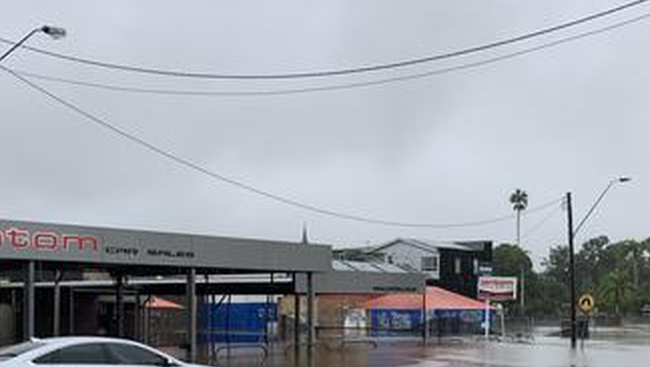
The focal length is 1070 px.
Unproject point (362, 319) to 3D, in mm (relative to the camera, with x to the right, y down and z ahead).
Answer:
(2547, 9309, 73187)

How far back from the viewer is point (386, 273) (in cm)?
5181

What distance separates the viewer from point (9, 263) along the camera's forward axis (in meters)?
32.5

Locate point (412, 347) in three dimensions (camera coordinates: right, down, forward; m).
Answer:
(3.74, 7.04, 45.76)

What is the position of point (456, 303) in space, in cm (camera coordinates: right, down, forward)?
(737, 675, 5988)

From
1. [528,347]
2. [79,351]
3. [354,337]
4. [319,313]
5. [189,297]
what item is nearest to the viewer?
[79,351]

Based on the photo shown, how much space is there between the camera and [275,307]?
182 feet

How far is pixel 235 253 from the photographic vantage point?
36088 millimetres

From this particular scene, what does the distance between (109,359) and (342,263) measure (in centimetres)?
4178

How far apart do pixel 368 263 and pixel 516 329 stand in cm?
1953

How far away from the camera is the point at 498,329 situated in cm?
7230

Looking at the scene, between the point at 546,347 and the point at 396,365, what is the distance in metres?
16.2

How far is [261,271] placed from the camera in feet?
128

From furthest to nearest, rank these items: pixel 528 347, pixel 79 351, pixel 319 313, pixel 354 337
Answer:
pixel 319 313, pixel 354 337, pixel 528 347, pixel 79 351

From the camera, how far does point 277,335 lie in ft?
174

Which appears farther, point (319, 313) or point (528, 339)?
point (319, 313)

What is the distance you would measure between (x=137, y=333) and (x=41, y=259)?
1657cm

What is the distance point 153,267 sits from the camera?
3698 centimetres

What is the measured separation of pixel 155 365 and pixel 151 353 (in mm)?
196

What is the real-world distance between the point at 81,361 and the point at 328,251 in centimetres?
2499

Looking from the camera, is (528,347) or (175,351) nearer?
(175,351)

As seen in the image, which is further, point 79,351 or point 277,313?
point 277,313

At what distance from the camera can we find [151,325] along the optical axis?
54.3m
